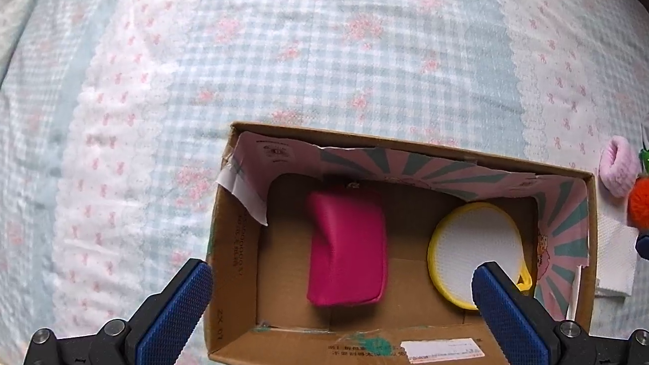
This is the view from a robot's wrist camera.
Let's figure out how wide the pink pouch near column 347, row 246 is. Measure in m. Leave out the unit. 0.065
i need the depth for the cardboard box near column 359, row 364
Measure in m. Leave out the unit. 0.196
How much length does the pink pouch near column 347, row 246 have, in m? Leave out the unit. 0.104
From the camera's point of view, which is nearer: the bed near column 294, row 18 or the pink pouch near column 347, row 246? pink pouch
